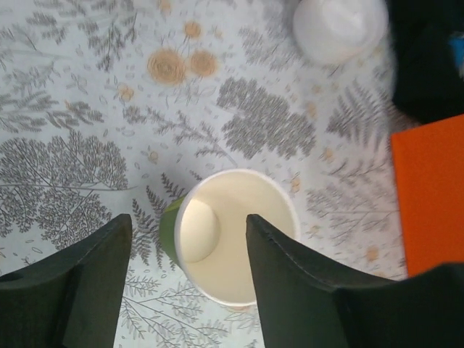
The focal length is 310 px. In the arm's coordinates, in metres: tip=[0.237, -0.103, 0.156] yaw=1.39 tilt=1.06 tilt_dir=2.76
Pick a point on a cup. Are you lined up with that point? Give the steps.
Cup: at (203, 222)
Where the gripper would land, going straight down: (137, 220)
Gap right in the image ~ 0.064 m
Gap up in the image ~ -0.001 m
Image right, in the arm's axes = (cos(yaw), sin(yaw)) = (cos(1.39), sin(1.39)) = (0.180, 0.984)
Image up, in the arm's axes = (-sin(yaw), cos(yaw)) = (-0.984, 0.180)
Move = gap right * image right + gap up * image up = 0.064 * (0.180, 0.984) + (-0.001) * (-0.984, 0.180) = (0.013, 0.063) m
Goal = tip + move = (0.237, -0.103) + (0.013, 0.063) = (0.250, -0.040) m
Length of the move = sqrt(0.013**2 + 0.063**2) = 0.064 m
Lined up (within 0.02 m)? 0.064 >= 0.02, so no
